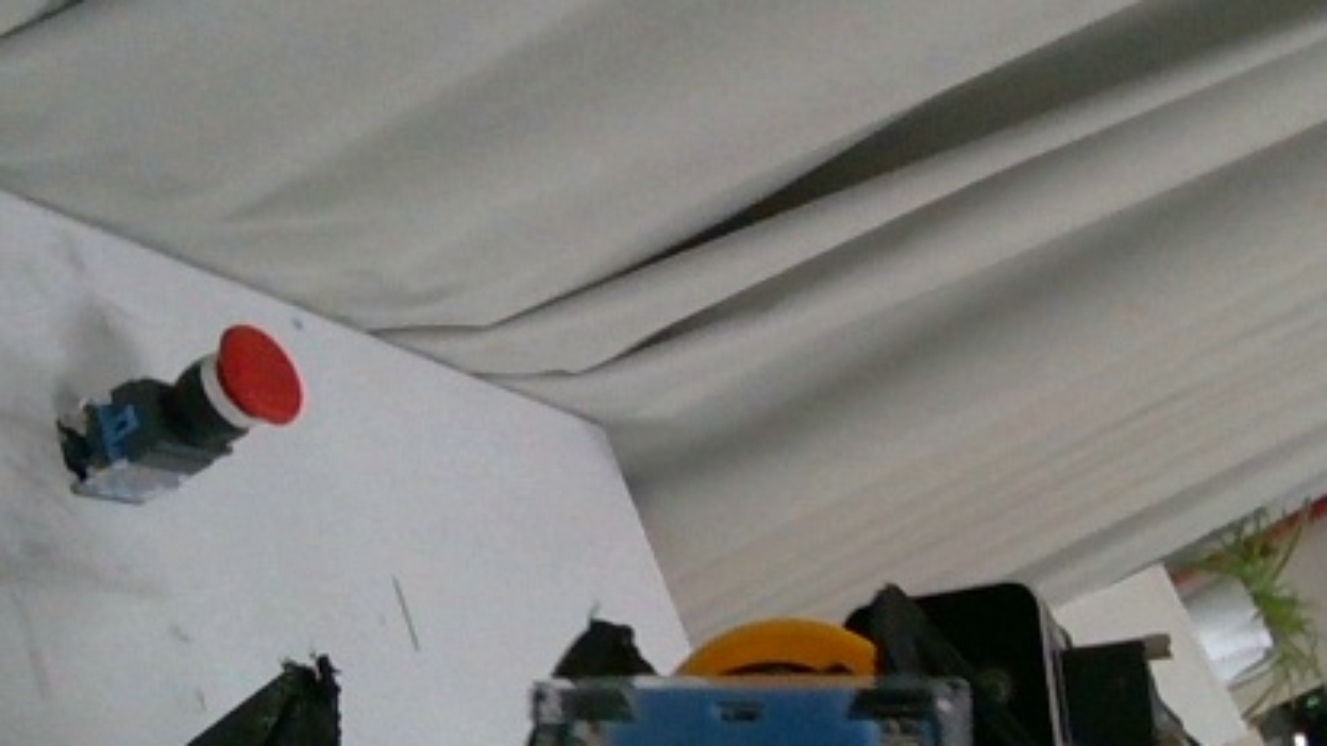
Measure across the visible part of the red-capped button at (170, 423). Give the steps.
Actual size ~ 8.3 cm
Edge pixels: (72, 474), (291, 362)
Size in pixels = sqrt((291 - 72)**2 + (474 - 362)**2) = 246 px
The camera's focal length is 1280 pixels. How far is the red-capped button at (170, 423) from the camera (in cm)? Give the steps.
Distance from the camera = focal length * actual size / size in pixels = 1280 * 8.3 / 246 = 43.2 cm
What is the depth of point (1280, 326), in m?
1.10
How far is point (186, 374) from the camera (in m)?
0.43
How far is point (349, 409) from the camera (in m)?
0.65
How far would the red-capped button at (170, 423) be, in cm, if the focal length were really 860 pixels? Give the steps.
Distance from the camera = focal length * actual size / size in pixels = 860 * 8.3 / 246 = 29.0 cm
